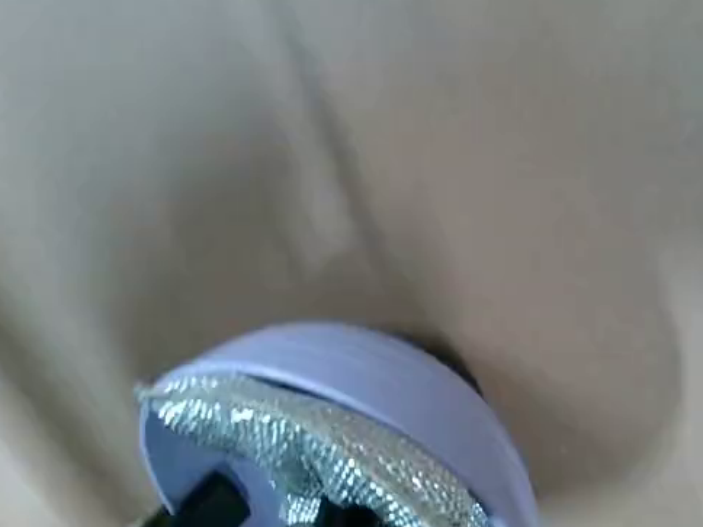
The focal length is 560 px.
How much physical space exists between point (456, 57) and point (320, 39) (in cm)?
4.0

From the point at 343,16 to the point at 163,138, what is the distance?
3.40 inches

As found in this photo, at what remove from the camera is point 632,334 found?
0.15 metres

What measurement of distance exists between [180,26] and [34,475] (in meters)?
0.41

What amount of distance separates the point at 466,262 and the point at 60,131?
0.558 ft

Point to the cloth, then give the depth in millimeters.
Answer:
(318,447), 125 millimeters

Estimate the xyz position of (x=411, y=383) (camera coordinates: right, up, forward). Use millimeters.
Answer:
(15, -30, 136)

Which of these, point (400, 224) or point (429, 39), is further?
point (400, 224)

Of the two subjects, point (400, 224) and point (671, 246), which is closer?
point (671, 246)

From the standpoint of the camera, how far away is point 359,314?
0.20 meters

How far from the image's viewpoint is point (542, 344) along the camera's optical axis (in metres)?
0.17

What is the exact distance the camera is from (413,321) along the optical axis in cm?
19.2

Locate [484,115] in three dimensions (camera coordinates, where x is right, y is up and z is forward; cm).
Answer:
(3.5, 3.9, 14.8)

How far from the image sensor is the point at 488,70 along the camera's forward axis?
0.14 meters

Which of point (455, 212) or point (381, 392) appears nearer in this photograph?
point (381, 392)

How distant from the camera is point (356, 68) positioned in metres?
0.16

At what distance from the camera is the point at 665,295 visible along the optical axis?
146 mm

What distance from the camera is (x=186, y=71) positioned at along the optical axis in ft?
0.61

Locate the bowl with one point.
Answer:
(375, 382)
